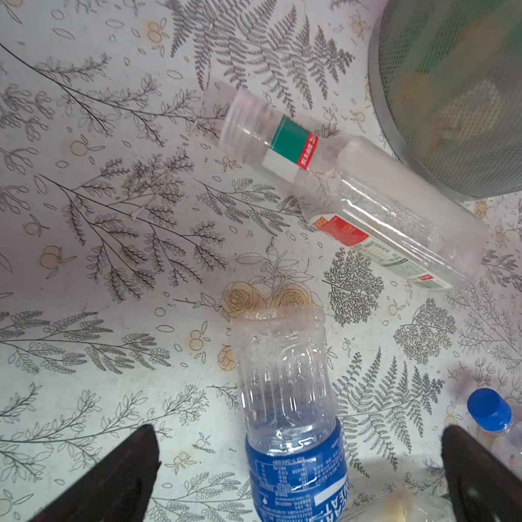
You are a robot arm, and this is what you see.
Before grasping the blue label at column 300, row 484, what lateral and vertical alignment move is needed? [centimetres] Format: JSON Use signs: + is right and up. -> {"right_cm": 0, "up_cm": -9}
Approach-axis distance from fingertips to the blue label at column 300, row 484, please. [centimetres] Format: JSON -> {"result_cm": 3}
